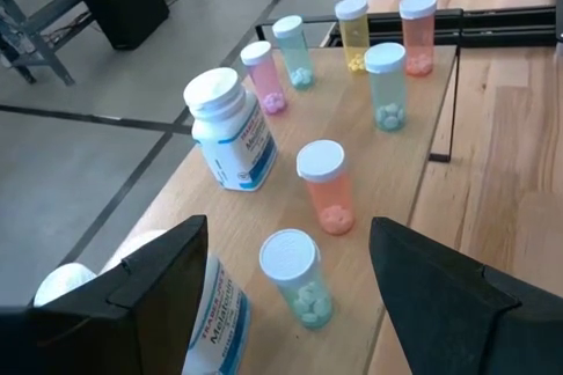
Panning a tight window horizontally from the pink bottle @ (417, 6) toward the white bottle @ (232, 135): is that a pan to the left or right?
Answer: Left
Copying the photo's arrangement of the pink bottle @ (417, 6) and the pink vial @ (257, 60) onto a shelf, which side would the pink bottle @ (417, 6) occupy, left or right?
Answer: Right
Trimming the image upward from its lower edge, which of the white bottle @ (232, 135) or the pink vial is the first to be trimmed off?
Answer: The white bottle
